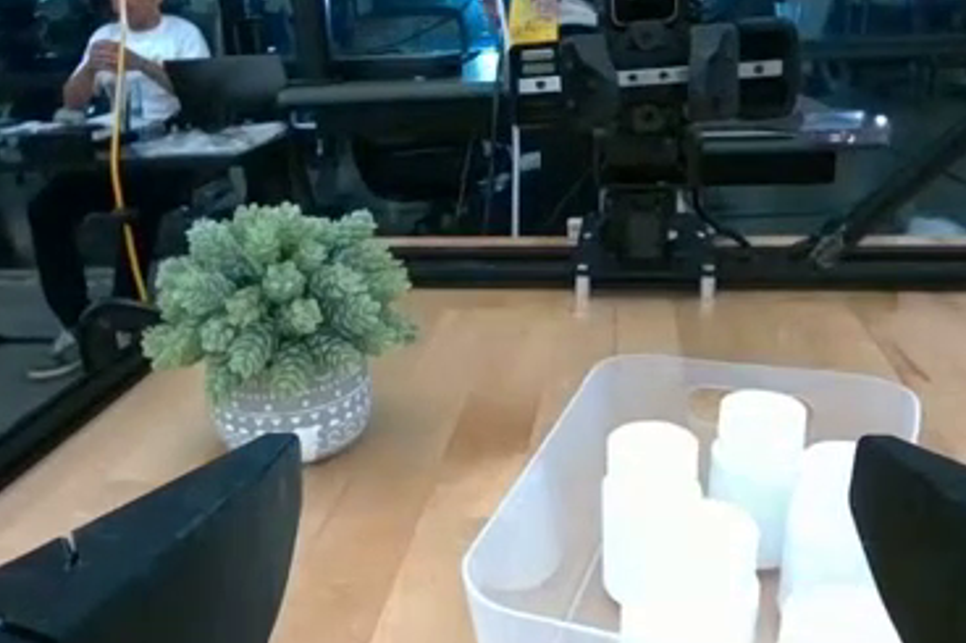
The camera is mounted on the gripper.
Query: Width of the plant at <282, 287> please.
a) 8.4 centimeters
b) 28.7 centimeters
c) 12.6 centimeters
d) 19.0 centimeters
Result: c
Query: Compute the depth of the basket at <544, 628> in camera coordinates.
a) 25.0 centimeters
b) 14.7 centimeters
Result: a
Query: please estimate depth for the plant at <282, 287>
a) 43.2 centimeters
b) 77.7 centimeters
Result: a
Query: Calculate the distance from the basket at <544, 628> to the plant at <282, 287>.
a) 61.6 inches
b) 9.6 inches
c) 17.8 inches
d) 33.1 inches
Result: b
